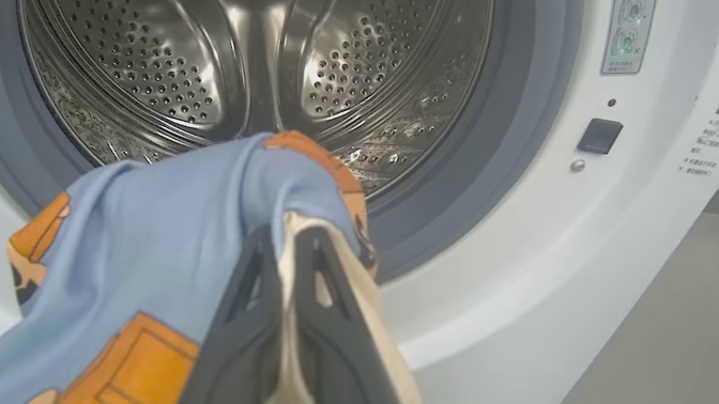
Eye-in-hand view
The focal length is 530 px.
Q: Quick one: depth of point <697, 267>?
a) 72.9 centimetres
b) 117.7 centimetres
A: b) 117.7 centimetres
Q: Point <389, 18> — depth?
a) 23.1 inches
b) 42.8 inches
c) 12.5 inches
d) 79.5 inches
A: a) 23.1 inches
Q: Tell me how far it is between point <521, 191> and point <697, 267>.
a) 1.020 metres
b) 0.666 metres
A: a) 1.020 metres
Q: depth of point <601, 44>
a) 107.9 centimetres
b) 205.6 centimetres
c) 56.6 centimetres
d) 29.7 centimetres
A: d) 29.7 centimetres
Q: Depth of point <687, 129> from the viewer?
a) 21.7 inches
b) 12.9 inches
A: b) 12.9 inches
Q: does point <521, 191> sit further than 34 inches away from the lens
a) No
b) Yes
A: a) No
